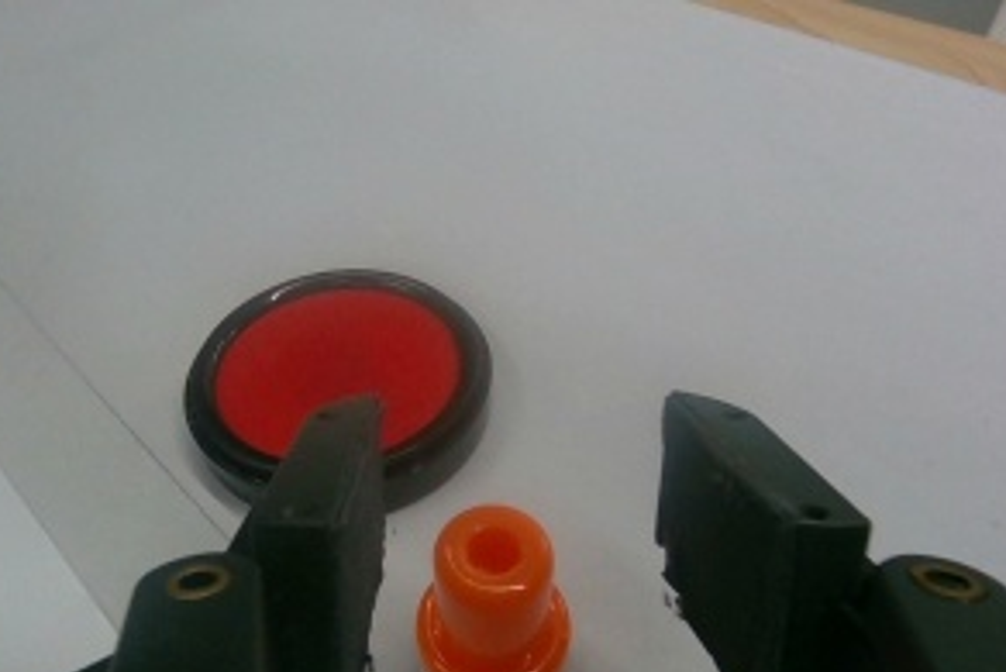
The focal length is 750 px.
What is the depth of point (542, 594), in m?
0.111
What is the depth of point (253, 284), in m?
0.212
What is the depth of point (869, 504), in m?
0.154
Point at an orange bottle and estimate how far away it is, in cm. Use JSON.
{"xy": [490, 611], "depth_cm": 10.9}
